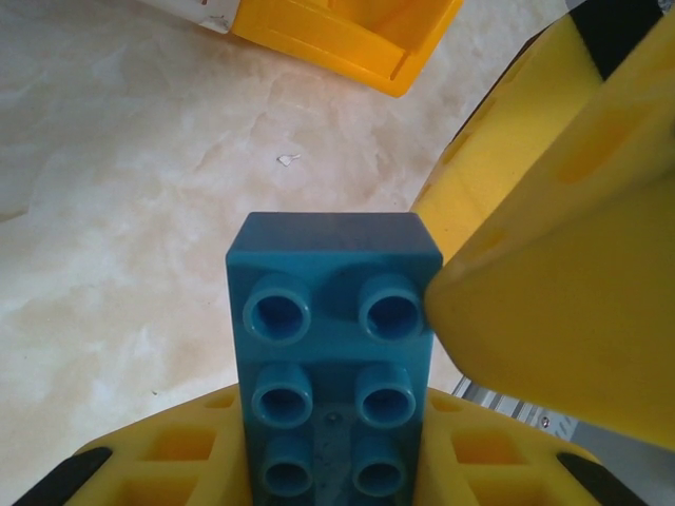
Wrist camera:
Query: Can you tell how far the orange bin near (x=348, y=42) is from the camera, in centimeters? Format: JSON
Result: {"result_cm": 24.0}
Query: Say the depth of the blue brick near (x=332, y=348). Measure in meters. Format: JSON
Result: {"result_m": 0.065}
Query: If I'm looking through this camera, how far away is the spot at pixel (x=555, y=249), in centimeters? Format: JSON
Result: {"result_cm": 3.8}
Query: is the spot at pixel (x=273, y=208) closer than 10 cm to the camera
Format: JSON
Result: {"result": false}
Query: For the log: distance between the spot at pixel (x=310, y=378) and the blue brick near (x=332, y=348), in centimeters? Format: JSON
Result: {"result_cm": 0.7}
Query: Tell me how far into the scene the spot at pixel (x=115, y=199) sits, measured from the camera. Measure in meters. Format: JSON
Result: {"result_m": 0.201}
